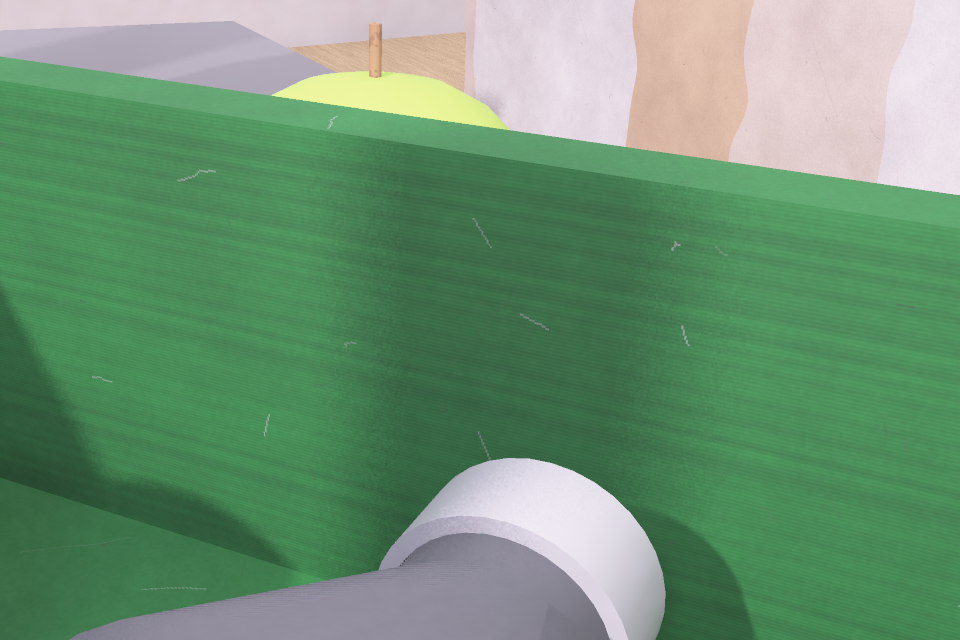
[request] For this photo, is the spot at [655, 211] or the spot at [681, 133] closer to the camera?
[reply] The spot at [655, 211]
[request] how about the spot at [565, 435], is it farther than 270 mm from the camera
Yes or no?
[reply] No
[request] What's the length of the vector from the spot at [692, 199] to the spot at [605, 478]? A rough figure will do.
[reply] About 40 mm
